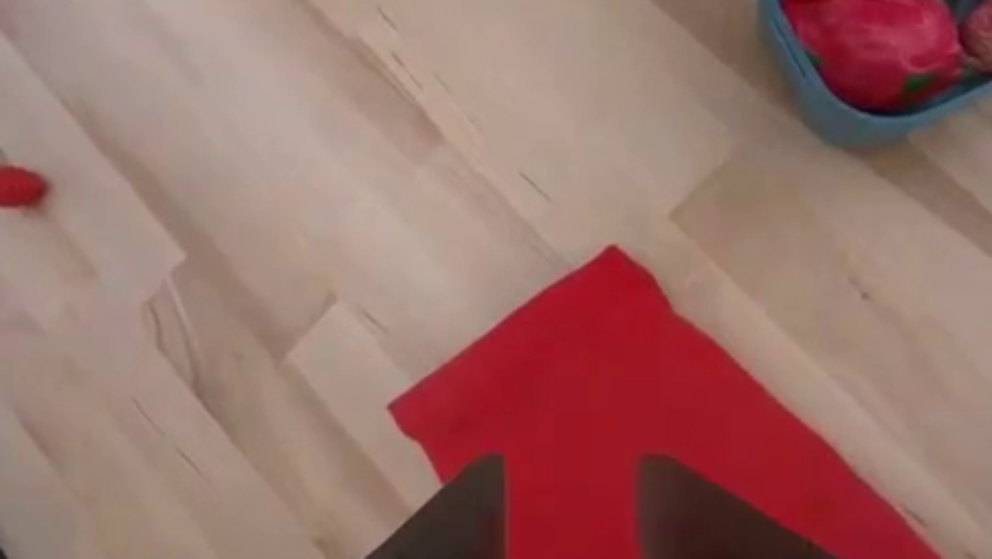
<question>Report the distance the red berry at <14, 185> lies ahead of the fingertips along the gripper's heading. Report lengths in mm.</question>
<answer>approximately 296 mm</answer>
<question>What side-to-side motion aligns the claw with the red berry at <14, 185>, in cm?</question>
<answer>28.3 cm left</answer>
